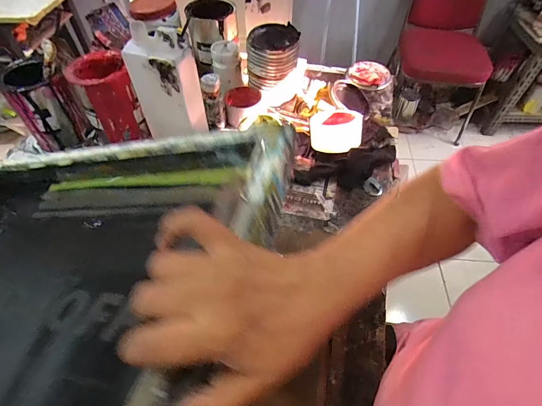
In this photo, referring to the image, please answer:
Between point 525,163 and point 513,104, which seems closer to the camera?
point 525,163

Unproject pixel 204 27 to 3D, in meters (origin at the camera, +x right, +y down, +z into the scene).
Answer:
(-0.140, -0.369, 0.683)

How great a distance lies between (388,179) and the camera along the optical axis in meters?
0.601

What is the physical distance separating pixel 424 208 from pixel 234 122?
18.16 inches

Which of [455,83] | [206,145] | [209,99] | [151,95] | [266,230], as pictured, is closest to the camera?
[266,230]

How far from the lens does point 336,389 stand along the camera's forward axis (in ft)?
1.311

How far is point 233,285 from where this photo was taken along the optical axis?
20.6cm

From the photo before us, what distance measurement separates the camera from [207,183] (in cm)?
41.0

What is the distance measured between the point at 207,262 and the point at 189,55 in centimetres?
42.4

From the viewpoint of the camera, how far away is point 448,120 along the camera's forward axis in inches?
76.33

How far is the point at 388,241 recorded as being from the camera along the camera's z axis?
0.905 ft

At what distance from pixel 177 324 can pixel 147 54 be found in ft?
1.427

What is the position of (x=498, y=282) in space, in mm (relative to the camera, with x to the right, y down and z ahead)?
(161, 56, 230)

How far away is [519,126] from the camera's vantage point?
1.899 m

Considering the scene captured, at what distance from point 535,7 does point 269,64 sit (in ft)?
5.766

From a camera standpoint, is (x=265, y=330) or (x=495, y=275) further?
(x=495, y=275)

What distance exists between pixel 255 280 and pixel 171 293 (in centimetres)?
5.4

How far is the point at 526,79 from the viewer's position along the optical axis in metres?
1.733

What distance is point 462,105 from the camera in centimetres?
190.7

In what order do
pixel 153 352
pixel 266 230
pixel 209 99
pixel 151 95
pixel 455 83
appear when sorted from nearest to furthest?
pixel 153 352 → pixel 266 230 → pixel 151 95 → pixel 209 99 → pixel 455 83

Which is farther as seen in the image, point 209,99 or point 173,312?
point 209,99

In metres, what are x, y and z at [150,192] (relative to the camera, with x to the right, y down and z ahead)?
(-0.162, -0.014, 0.435)

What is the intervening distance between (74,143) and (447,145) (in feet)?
5.987
